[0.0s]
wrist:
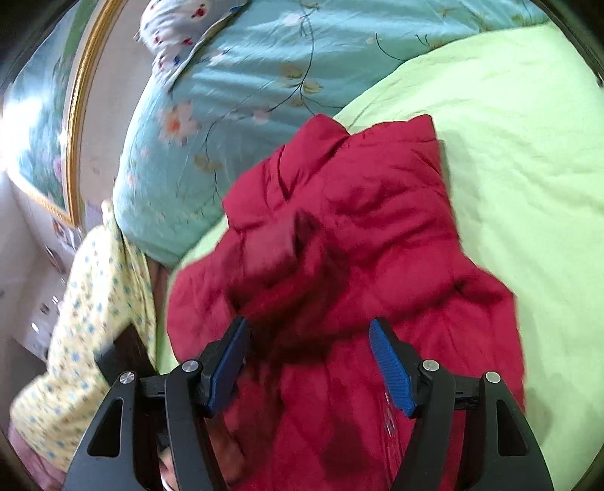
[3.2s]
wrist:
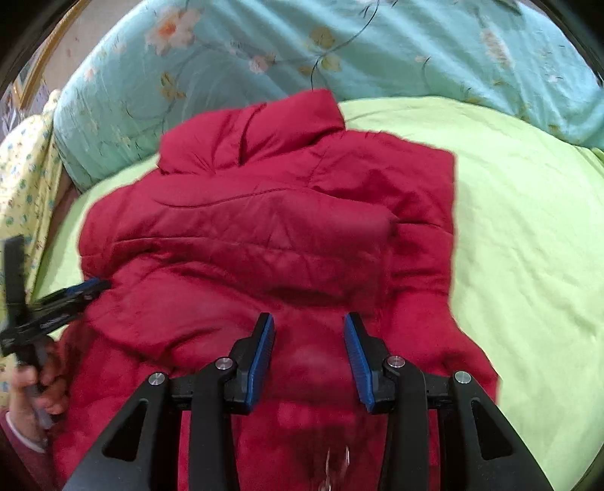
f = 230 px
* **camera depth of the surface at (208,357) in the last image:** 0.11 m
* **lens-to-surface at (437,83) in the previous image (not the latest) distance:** 0.21 m
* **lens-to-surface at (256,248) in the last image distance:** 0.12 m
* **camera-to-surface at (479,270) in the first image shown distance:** 0.12 m
